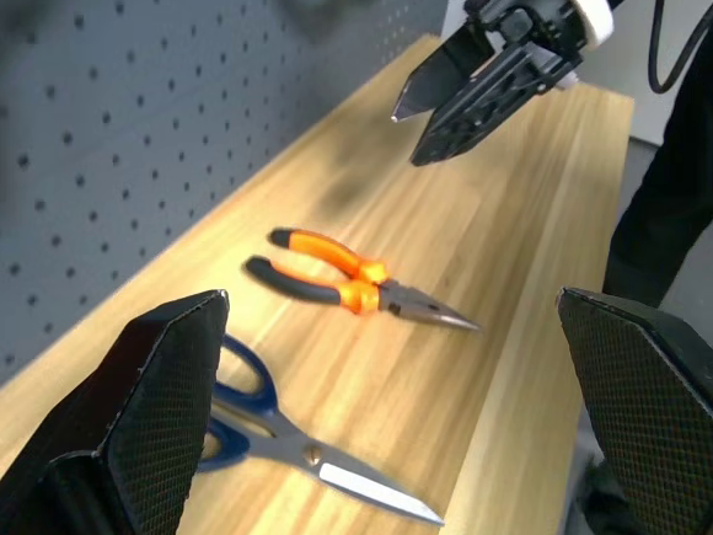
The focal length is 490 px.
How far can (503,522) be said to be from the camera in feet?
0.788

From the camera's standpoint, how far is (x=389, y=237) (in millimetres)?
370

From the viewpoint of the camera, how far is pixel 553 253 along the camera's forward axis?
0.379m

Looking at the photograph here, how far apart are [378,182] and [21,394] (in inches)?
11.45

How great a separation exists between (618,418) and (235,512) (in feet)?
0.658

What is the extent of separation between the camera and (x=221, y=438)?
246 millimetres

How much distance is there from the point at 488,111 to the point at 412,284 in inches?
4.95

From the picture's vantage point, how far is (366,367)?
0.291 meters

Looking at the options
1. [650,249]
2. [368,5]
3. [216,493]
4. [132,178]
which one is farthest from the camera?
[650,249]

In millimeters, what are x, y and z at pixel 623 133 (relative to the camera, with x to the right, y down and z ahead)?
(295, -149, 534)

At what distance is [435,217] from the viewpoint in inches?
15.47

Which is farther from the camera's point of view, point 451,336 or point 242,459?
point 451,336

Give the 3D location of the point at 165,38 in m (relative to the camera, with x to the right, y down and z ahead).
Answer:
(-0.106, -0.126, 0.262)

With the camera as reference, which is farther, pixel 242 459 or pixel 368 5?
pixel 368 5

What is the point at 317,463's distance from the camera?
9.55 inches

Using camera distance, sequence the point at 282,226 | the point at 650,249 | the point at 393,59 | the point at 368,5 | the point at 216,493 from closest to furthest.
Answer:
1. the point at 216,493
2. the point at 282,226
3. the point at 368,5
4. the point at 393,59
5. the point at 650,249

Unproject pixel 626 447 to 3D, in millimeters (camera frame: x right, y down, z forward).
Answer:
(44, 30, 79)

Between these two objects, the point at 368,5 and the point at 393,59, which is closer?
the point at 368,5

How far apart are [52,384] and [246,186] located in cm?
20.0

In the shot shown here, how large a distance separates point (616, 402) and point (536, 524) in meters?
0.196

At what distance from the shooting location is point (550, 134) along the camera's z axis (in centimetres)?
50.8

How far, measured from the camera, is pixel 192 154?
32.3 centimetres

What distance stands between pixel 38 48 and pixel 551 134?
1.511 ft
